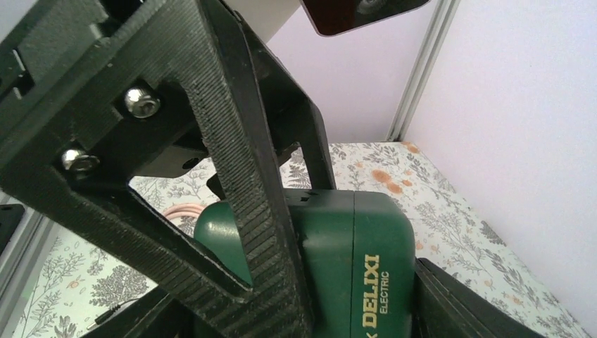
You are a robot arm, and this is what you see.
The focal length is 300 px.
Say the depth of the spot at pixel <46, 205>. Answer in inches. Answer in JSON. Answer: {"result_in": 2.6}
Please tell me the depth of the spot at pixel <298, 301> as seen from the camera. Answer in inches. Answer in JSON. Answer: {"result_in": 2.5}
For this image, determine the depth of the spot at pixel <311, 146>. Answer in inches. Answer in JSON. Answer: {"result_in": 5.4}
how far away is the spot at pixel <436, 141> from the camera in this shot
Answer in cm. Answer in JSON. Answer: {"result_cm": 68.0}
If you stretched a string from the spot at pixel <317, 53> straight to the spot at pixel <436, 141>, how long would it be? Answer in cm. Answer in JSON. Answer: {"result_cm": 33.1}
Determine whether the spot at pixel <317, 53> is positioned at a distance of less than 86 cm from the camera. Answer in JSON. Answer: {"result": true}
